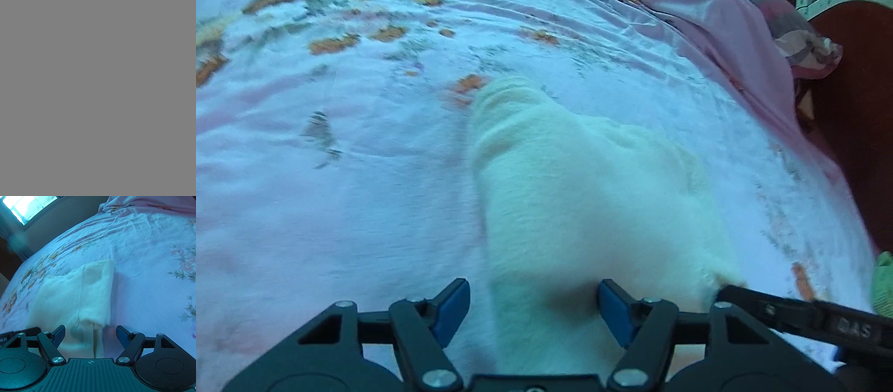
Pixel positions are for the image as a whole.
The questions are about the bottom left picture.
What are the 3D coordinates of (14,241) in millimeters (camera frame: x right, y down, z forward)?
(-1451, -973, 1440)

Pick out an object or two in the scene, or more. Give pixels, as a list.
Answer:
- window (30, 206)

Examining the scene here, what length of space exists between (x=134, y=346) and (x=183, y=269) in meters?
0.189

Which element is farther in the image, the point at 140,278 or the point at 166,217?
the point at 166,217

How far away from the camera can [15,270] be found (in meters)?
1.946

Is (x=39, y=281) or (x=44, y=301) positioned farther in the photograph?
(x=39, y=281)

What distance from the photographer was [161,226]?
0.283 m

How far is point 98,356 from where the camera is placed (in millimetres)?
141

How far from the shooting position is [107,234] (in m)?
0.392

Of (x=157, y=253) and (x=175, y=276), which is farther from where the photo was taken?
(x=157, y=253)

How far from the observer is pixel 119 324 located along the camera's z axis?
16.6cm

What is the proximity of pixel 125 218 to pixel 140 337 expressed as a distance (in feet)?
1.781

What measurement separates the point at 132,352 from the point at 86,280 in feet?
0.617

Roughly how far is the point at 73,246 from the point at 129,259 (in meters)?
0.339

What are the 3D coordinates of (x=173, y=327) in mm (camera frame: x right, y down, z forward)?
(105, 43, 125)

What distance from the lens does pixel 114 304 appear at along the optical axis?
7.62 inches

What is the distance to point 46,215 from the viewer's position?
1343 millimetres

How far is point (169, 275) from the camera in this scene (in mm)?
177
